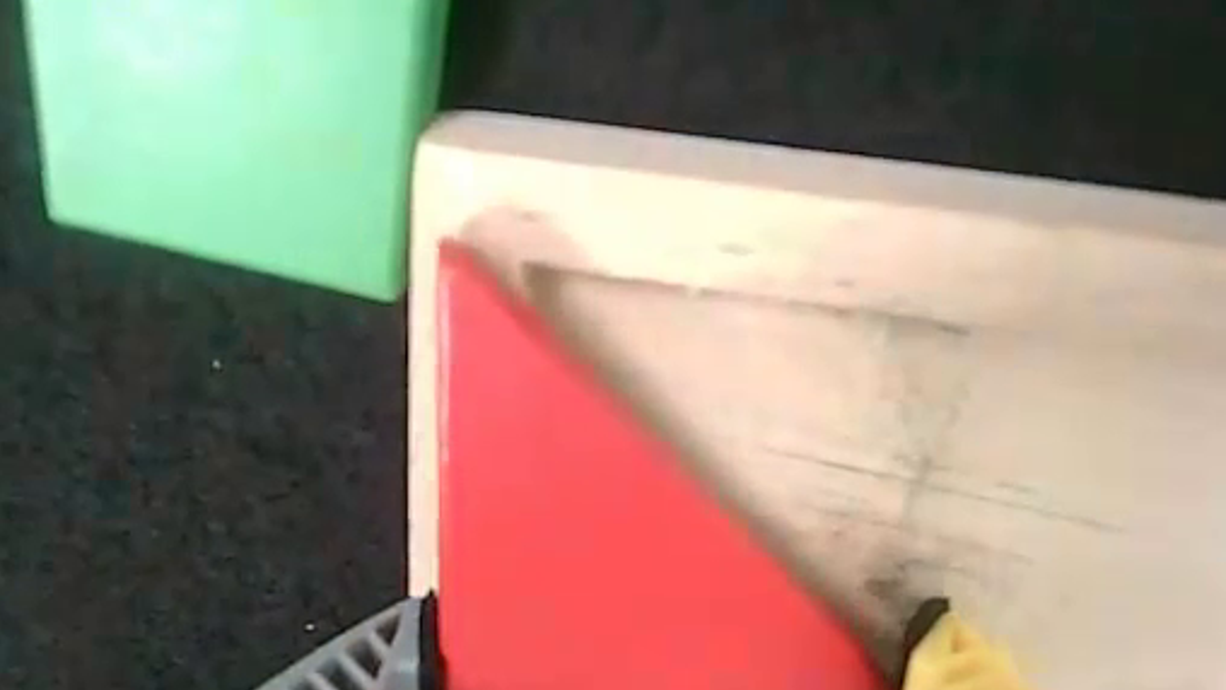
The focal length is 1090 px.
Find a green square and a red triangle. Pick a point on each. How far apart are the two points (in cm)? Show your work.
Green square: pixel (235, 56), depth ~ 9.5 cm
Red triangle: pixel (647, 683), depth ~ 11.4 cm
Difference in the image plane ~ 6.9 cm
Depth difference = 11.4 - 9.5 = 1.9 cm
Straight-line distance = sqrt(difference in the image plane**2 + depth difference**2) = sqrt(6.9**2 + 1.9**2) = 7.2 cm
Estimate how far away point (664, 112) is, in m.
0.095
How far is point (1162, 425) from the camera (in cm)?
10.1
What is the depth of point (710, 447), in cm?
11.1
